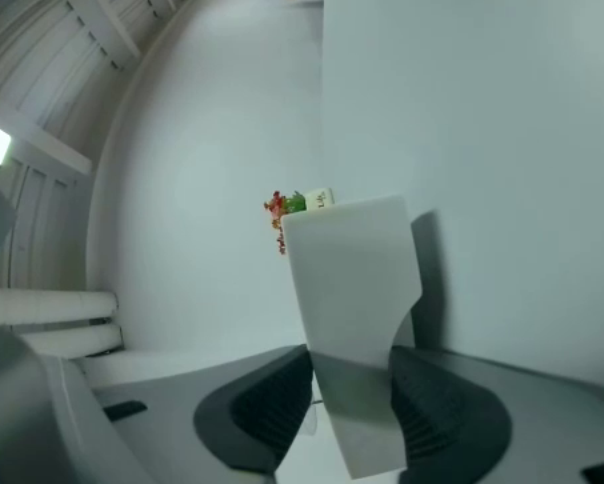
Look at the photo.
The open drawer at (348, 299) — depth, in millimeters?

approx. 98 mm

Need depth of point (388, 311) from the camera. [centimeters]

approx. 9 cm

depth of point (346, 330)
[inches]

approx. 4 in

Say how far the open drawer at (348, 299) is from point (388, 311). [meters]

approx. 0.02 m

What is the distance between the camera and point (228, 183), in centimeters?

approx. 121 cm

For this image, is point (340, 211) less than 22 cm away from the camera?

yes

